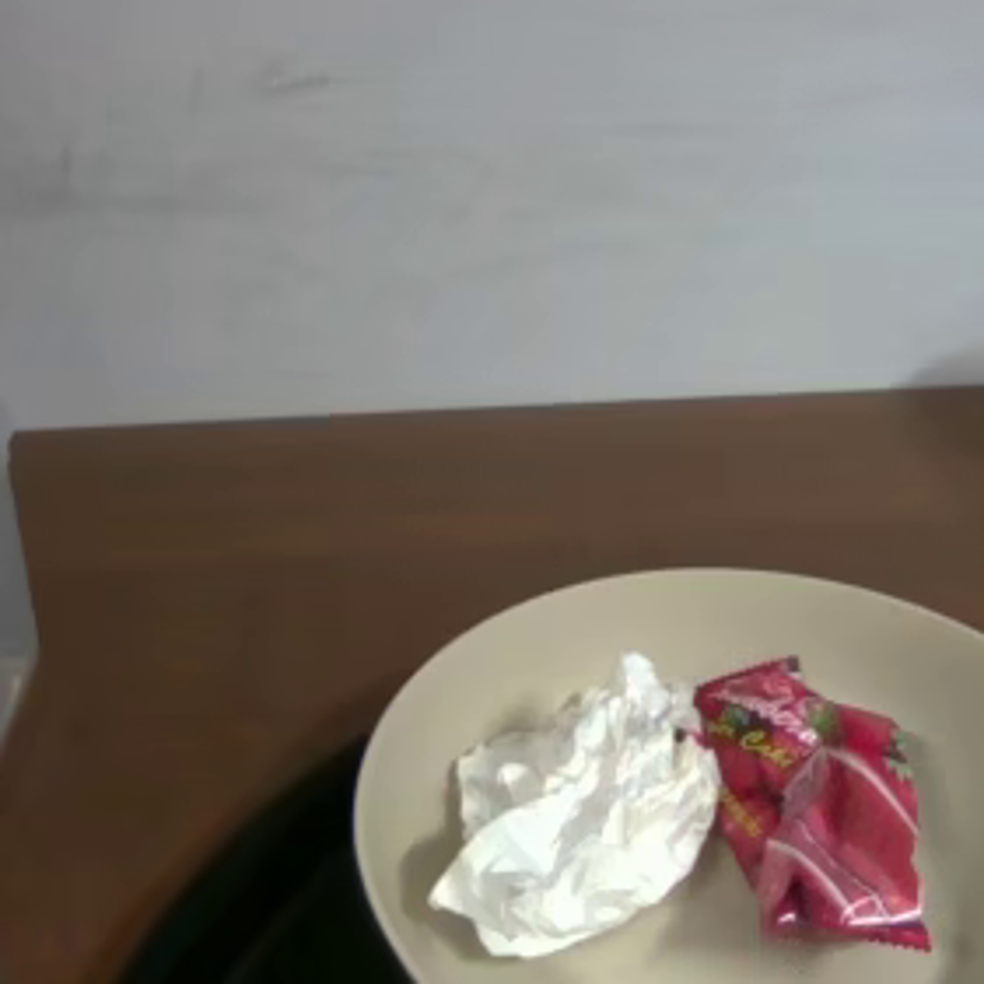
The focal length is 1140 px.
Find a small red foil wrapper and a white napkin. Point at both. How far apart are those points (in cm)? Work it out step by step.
Small red foil wrapper: at (821, 796), depth ≈ 30.2 cm
White napkin: at (590, 793), depth ≈ 28.7 cm
Offset in the image plane ≈ 6.2 cm
Depth offset = 30.2 − 28.7 = 1.5 cm
Distance = √(offset in the image plane² + depth offset²) = √(6.2² + 1.5²) = 6.4 cm
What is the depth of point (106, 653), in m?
0.426
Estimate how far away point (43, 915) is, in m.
0.316
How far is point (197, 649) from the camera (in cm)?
42.8
